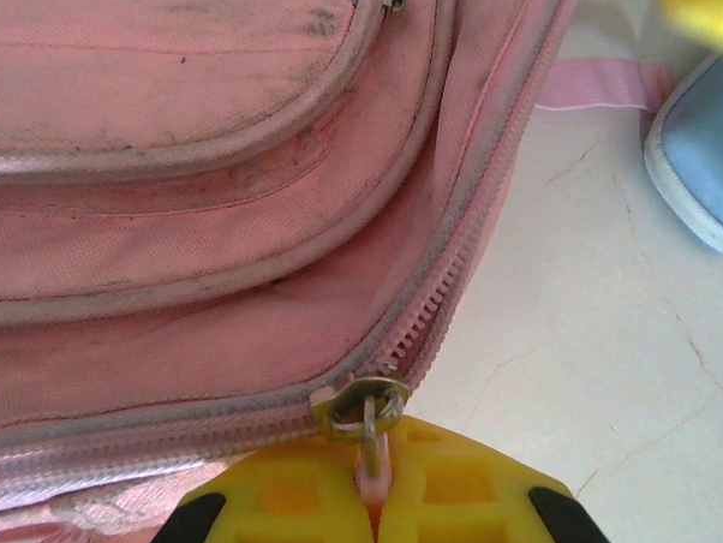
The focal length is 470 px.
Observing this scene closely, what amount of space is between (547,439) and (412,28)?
0.581 ft

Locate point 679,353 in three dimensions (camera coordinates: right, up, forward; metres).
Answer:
(0.153, -0.040, 0.223)

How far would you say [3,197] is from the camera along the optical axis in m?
0.15

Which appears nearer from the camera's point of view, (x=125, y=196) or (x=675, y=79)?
(x=125, y=196)

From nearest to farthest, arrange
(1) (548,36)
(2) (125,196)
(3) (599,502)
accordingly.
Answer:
1. (1) (548,36)
2. (2) (125,196)
3. (3) (599,502)

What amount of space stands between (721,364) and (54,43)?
1.012 ft

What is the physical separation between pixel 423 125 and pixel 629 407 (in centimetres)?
16.1

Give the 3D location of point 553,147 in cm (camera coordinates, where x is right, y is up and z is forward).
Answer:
(9.1, 5.9, 22.1)

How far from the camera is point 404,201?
6.45 inches

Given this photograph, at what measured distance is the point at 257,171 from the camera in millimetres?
158

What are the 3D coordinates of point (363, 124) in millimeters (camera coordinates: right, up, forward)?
(1, 52, 167)

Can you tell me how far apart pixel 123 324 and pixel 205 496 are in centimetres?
9.9

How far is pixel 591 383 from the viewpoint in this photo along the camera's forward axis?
0.697 ft

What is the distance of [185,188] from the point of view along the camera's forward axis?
6.03 inches

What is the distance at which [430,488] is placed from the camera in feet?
0.23

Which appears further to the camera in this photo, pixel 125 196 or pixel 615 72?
pixel 615 72

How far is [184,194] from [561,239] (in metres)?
0.16

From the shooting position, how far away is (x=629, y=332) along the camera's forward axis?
8.63 inches

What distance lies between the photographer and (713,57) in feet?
0.72

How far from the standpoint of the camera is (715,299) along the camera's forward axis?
0.754 feet

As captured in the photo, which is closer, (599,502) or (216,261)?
(216,261)

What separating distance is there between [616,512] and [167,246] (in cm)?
21.8

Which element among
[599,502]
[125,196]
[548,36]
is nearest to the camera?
[548,36]
